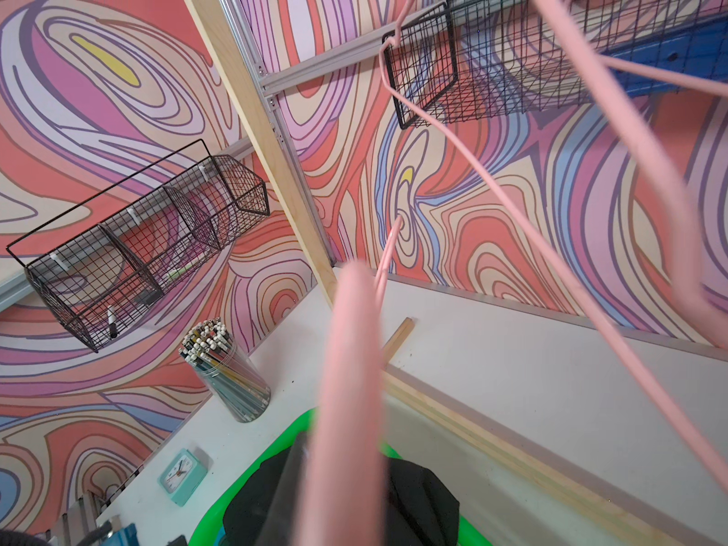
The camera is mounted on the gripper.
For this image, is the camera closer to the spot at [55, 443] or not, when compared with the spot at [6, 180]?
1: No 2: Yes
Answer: 1
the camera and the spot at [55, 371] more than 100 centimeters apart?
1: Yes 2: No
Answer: 2
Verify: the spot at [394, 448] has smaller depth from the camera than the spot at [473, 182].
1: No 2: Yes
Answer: 2
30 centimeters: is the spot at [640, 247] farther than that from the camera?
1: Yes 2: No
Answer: 1
